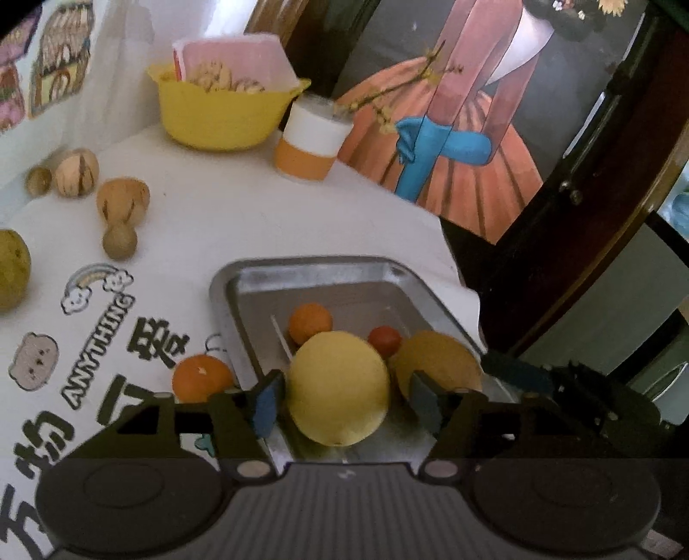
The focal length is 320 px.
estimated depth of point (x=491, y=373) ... 19 cm
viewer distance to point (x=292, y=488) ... 5 cm
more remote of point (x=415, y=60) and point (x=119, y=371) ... point (x=415, y=60)
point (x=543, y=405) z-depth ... 8 cm
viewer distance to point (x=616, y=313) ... 54 cm
